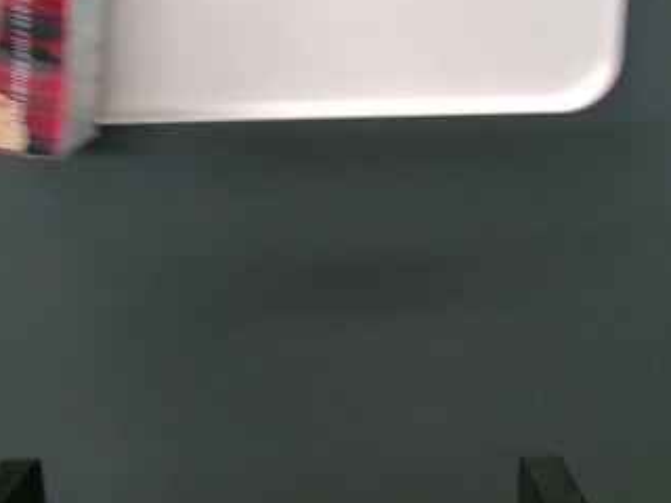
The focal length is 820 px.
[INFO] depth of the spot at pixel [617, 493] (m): 0.605
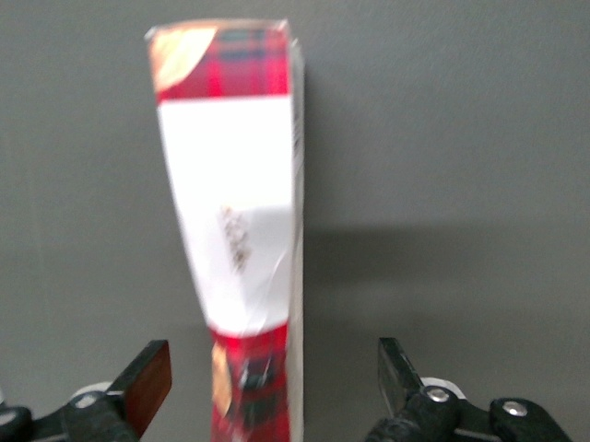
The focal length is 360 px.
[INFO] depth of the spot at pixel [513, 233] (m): 0.197
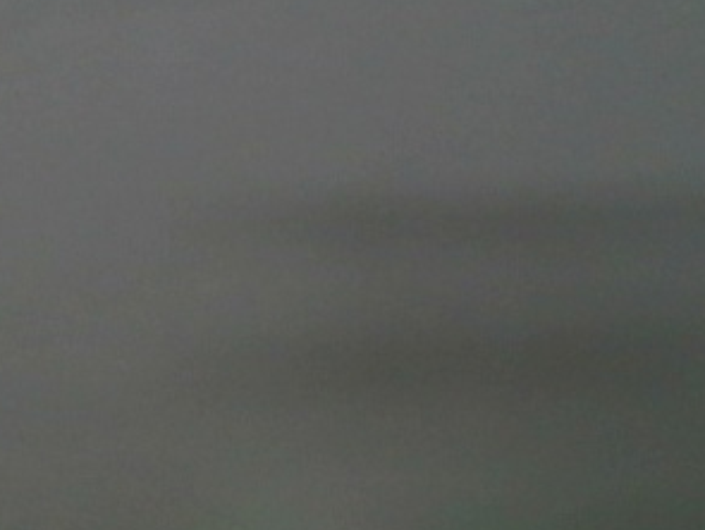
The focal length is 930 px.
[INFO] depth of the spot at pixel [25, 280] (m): 0.540
